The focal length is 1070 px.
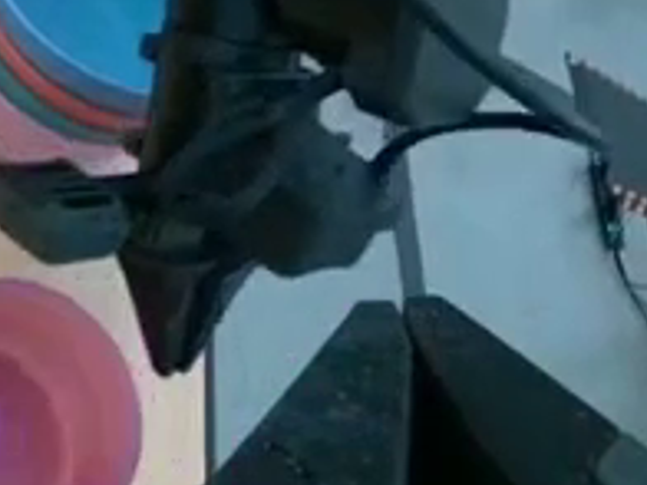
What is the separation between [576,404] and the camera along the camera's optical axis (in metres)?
0.081

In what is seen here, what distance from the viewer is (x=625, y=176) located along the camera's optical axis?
9.727ft

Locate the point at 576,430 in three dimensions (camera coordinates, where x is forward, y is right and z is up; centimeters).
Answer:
(7.6, 1.8, -1.3)

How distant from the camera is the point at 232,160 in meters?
0.397

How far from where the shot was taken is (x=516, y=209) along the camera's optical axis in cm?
257.4

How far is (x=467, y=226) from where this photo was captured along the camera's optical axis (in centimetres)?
241.0

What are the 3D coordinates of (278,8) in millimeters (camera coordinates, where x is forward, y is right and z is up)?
(380, -16, 85)

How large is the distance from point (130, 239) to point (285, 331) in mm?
1526

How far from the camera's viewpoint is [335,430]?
75 millimetres

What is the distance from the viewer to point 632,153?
3.055 meters

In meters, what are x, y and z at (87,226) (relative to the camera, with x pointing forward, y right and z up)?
(0.377, -0.084, 0.006)

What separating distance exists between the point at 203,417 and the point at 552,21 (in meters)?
2.717

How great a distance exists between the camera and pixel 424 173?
2.393 metres

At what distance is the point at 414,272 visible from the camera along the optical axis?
222.6 centimetres
